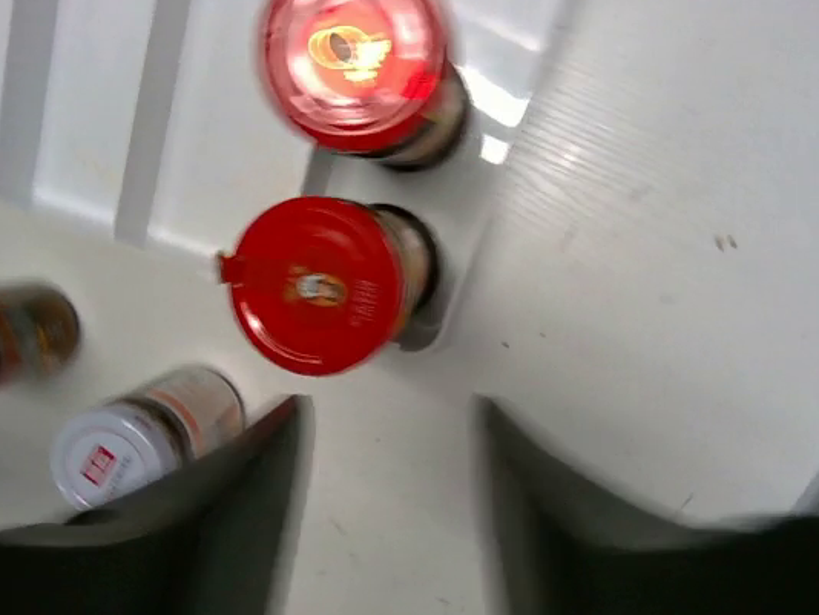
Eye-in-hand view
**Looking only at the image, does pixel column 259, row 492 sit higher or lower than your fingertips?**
lower

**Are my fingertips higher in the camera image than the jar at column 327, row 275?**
no

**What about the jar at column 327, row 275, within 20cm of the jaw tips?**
yes

